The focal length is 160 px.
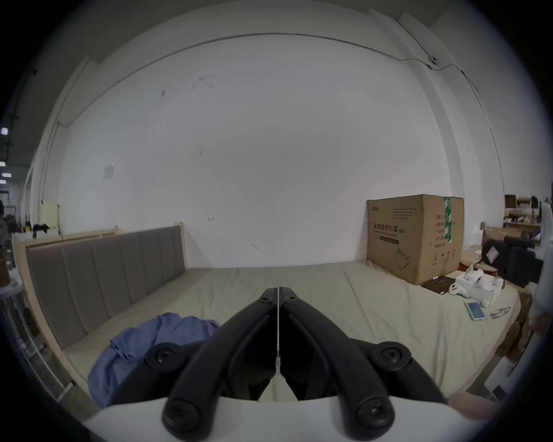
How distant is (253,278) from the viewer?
0.990m

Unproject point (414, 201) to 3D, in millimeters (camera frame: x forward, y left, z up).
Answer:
(693, -763, 110)

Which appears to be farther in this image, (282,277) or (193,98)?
(193,98)

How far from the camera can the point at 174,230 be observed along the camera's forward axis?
1053 mm

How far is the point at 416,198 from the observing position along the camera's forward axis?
67.7cm

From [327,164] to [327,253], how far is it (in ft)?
2.313

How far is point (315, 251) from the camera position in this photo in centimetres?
124.8

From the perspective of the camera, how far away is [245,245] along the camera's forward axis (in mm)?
1233

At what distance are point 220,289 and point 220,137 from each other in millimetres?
1141

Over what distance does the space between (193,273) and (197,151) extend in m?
0.981

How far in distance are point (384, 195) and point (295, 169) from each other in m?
0.819

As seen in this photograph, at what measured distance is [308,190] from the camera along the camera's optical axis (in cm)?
122.1

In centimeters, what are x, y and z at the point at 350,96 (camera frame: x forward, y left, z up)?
(117.3, -71.3, 120.8)

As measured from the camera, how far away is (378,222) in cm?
108.5

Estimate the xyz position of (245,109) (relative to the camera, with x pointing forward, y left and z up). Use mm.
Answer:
(1175, 270, 966)

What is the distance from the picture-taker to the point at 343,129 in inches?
47.01

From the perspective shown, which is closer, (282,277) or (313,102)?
(282,277)

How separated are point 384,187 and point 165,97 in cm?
237.2

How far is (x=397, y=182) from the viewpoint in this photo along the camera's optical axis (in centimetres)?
122.3

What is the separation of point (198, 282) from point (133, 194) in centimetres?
115.4
